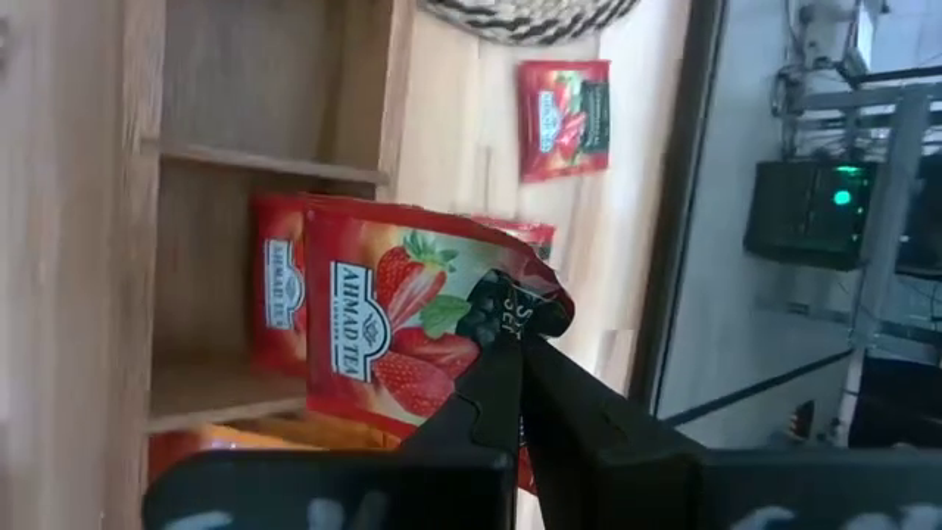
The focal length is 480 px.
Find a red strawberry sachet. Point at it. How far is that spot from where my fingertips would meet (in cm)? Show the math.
Where the fingertips would meet: pixel (519, 350), depth ≈ 10.9 cm
Red strawberry sachet: pixel (564, 86), depth ≈ 27.0 cm
Ahead = object depth - fingertip depth = 27.0 - 10.9 = 16.1 cm
Right of the fingertips ≈ 4.1 cm
Down from the fingertips ≈ -12.2 cm
Total distance = √(ahead² + right² + down²) = √(16.1² + 4.1² + (-12.2)²) = 20.6 cm
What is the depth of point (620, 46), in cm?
30.1
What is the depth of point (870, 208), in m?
2.197
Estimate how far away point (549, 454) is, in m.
0.078
